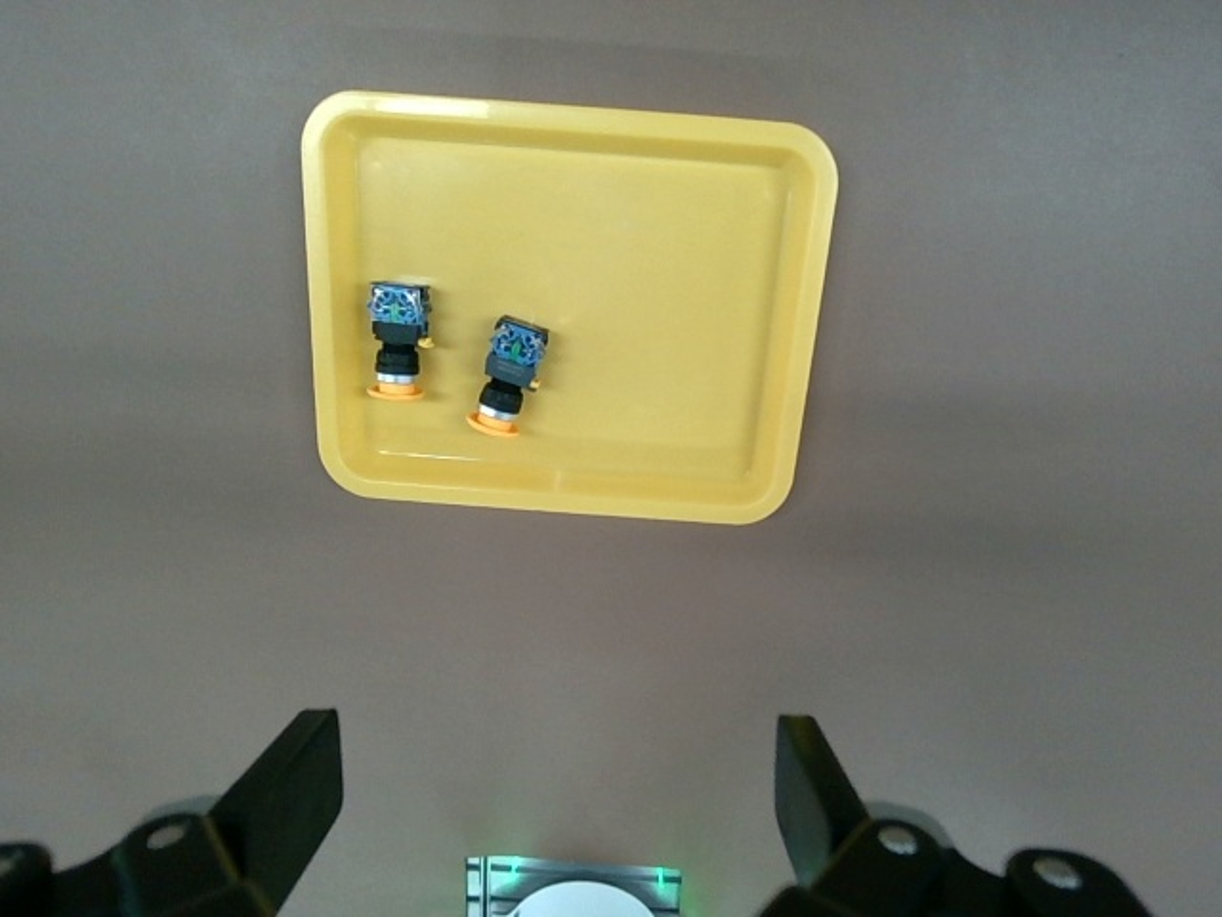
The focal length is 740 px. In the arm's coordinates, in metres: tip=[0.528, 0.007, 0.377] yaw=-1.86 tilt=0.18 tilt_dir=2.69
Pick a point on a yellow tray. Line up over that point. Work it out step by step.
Yellow tray: at (663, 239)
Going straight down, the gripper lands at: (610, 390)
Gap right in the picture ≈ 0.036 m
Gap up in the picture ≈ 0.104 m
Picture right, in the arm's axes = (cos(yaw), sin(yaw)) = (cos(-1.86), sin(-1.86)) = (-0.285, -0.958)
Picture up, in the arm's axes = (-sin(yaw), cos(yaw)) = (0.958, -0.285)
Move = gap right × picture right + gap up × picture up = 0.036 × (-0.285, -0.958) + 0.104 × (0.958, -0.285) = (0.089, -0.064) m
Target = tip + move = (0.528, 0.007) + (0.089, -0.064) = (0.617, -0.057) m
Length of the move = √(0.089² + (-0.064)²) = 0.110 m
Lined up before moving (within 0.02 m)? 0.110 ≥ 0.02, so no
